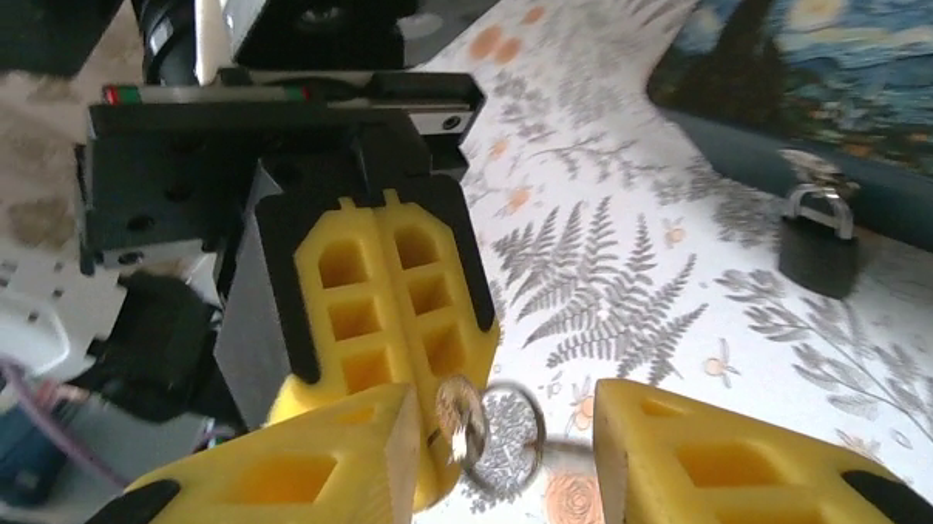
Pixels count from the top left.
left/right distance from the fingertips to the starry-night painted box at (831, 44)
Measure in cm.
right: 12.9 cm
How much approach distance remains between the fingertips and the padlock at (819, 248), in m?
0.138 m
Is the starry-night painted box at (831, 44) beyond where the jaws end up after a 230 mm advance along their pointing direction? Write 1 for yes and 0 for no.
0
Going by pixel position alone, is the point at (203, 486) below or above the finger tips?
below
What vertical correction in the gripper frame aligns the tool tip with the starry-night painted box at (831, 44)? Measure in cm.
up: 2.1 cm
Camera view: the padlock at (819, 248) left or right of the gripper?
right
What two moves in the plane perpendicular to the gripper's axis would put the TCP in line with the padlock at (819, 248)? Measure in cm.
right: 13.0 cm, down: 5.7 cm
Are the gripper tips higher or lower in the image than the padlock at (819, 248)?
lower
